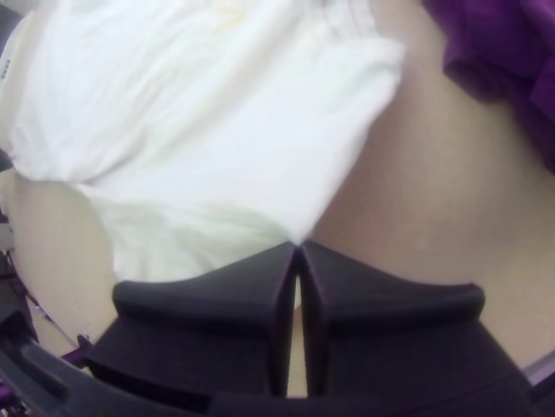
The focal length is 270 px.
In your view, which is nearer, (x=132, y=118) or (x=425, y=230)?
(x=425, y=230)

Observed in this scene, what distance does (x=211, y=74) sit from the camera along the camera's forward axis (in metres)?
0.192

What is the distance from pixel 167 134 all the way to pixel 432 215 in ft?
0.706

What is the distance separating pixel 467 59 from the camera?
124 millimetres

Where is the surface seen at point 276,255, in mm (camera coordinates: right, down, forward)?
(0, 15, 86)

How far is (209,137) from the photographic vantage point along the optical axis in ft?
0.640

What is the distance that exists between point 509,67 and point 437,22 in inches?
3.07

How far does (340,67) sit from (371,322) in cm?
17.8

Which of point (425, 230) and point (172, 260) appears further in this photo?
point (172, 260)

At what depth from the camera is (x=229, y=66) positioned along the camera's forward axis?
18.8 centimetres

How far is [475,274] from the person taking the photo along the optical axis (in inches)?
6.00

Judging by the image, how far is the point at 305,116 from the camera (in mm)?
176

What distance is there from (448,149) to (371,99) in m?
0.066

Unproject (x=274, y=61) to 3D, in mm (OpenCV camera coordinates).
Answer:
(-4, -111, 179)

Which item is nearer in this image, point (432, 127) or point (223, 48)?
point (432, 127)

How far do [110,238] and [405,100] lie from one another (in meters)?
0.289

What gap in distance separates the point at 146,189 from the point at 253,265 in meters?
0.172

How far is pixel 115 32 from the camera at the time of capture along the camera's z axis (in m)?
0.216

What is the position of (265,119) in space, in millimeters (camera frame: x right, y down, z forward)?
(-9, -64, 183)

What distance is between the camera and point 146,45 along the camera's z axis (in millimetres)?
208

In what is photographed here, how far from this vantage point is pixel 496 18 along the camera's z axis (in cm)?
8.5
